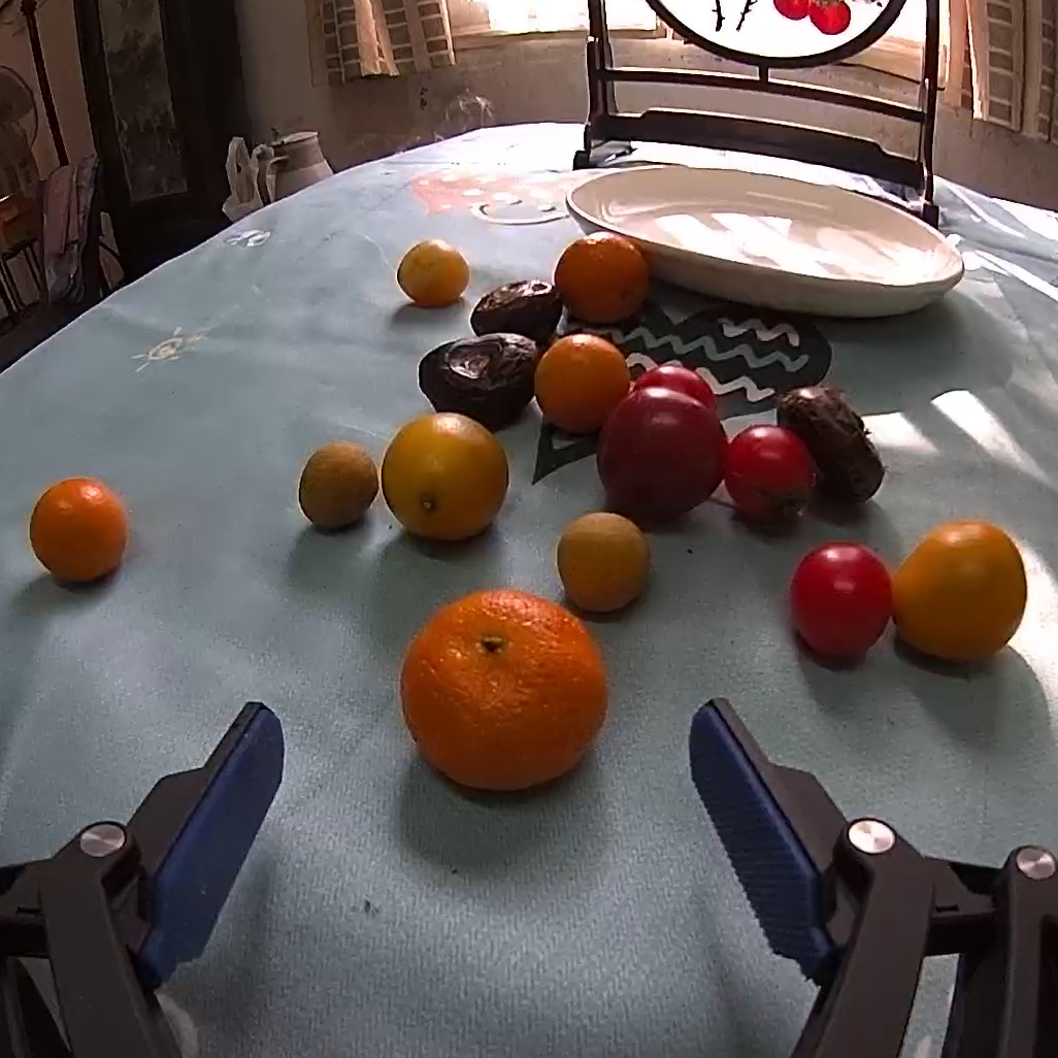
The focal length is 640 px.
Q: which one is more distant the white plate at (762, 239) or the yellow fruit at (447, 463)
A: the white plate
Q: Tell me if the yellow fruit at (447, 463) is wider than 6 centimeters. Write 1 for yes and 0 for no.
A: 0
